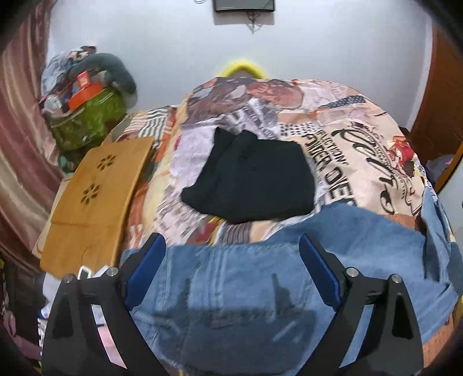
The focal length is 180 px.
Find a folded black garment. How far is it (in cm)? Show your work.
Pixel: (252, 179)
Edge pixels: (202, 168), (315, 195)
Size in the image = sqrt((315 - 202)**2 + (195 - 168)**2) = 116 px
True size ~ 23.9 cm
Depth = focal length * true size / size in the image = 180 * 23.9 / 116 = 37.1 cm
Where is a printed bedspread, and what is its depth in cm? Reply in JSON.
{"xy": [289, 110], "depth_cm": 49.8}
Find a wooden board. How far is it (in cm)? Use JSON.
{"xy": [95, 197], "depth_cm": 38.7}
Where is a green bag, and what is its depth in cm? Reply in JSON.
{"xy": [87, 121], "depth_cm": 83.5}
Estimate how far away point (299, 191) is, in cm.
32.9
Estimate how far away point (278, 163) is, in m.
0.40
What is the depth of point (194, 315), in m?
0.17
